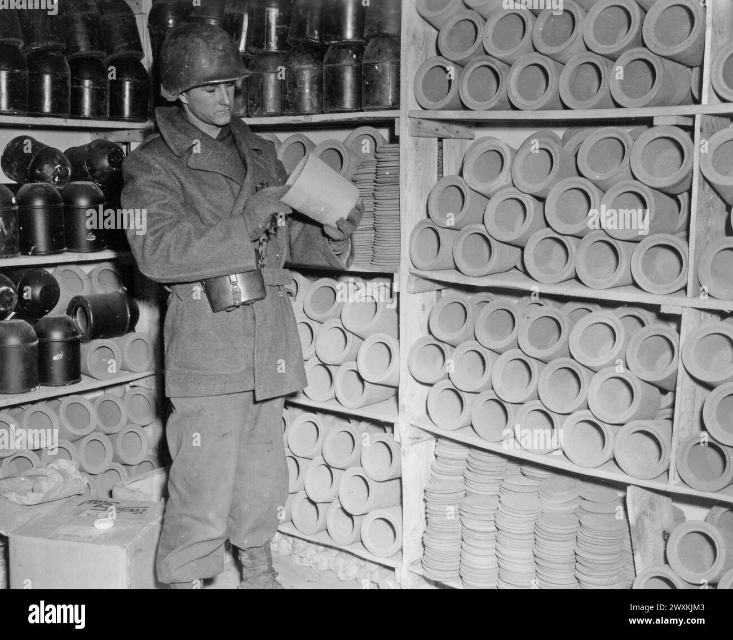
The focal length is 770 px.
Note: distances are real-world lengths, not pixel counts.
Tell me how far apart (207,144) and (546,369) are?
5.45ft

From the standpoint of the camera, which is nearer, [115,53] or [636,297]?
[636,297]

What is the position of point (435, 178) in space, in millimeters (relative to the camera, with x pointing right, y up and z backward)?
(322, 660, -3602)

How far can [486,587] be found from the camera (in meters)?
3.44

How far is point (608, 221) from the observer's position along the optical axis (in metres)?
2.98

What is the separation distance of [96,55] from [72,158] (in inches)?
22.2

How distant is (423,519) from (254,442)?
3.06 feet

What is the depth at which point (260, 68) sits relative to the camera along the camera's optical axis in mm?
3783

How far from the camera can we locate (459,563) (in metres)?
3.55

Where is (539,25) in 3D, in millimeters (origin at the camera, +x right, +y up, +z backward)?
(693, 1181, -3100)

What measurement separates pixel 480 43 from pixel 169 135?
4.40 feet

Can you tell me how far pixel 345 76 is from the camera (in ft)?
11.8

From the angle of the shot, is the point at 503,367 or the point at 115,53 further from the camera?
the point at 115,53

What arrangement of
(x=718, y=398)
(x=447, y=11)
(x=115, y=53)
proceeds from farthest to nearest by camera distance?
(x=115, y=53) → (x=447, y=11) → (x=718, y=398)

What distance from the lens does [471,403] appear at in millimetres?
3438

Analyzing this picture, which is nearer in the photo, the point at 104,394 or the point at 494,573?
the point at 494,573

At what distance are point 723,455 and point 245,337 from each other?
73.8 inches

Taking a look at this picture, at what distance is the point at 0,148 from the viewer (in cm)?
419

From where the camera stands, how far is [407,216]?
3.47 metres

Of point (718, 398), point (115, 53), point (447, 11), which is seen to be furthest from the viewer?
point (115, 53)

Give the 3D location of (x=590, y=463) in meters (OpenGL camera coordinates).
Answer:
(0.89, -0.57, -3.09)

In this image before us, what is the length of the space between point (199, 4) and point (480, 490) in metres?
2.76

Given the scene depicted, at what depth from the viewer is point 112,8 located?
13.2 feet
